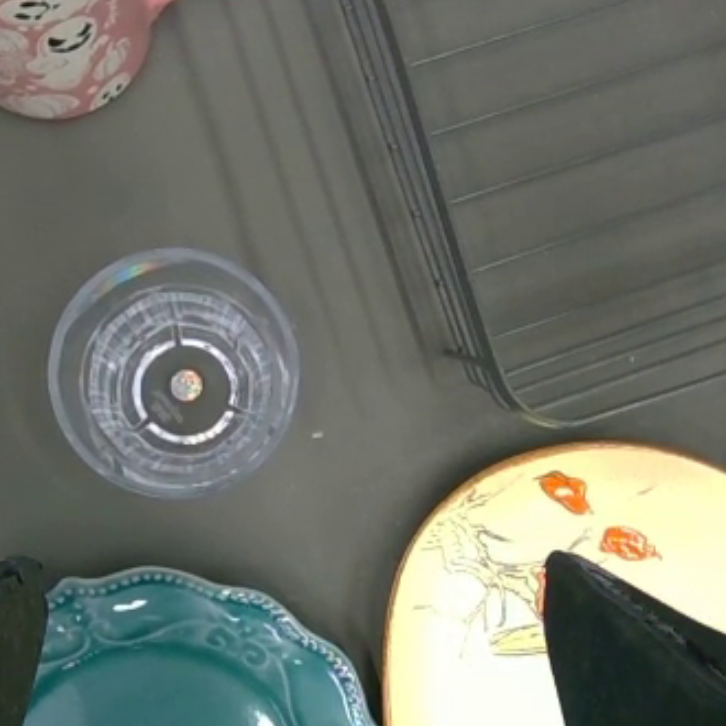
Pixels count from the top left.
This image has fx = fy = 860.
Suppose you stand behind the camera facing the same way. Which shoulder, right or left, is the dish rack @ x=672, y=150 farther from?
left

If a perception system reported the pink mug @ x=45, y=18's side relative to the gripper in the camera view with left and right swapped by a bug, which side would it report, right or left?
right

